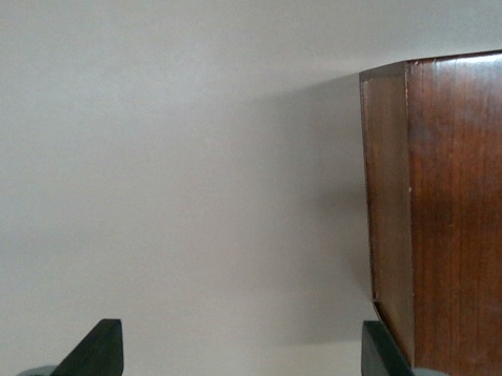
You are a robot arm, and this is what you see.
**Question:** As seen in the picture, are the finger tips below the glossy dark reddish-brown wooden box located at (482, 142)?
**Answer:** Yes.

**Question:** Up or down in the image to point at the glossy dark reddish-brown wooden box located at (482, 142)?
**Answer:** Up from the camera's view.

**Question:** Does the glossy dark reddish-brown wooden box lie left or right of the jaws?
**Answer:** For the glossy dark reddish-brown wooden box, it's right.

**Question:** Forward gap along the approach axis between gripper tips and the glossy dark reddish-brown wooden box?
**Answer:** 20.4 centimetres in the pointing direction.

